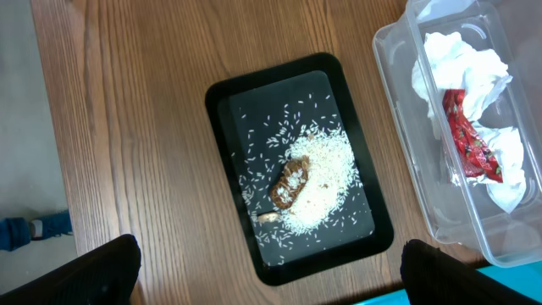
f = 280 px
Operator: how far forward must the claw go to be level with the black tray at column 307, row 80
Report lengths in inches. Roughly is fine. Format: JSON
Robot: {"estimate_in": 13}
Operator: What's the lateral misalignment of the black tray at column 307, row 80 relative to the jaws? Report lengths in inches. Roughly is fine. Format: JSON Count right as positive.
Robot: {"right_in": 2}
